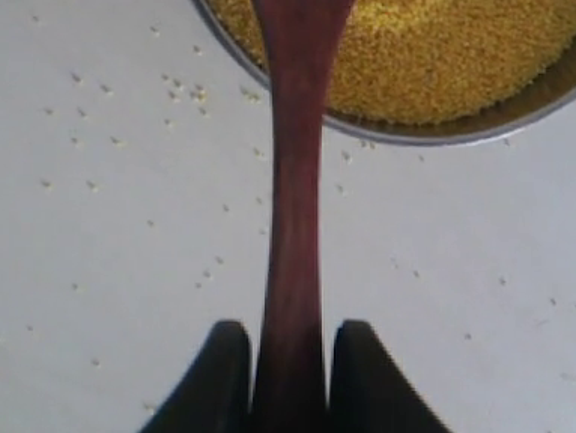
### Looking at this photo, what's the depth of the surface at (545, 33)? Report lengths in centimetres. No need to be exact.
20 cm

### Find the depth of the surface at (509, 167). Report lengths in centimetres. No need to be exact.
27 cm

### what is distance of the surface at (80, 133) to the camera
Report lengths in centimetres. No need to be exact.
24 cm

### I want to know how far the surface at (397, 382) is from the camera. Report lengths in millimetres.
98 mm

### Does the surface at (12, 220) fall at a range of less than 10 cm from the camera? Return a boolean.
false

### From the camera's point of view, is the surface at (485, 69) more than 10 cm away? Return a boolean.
true

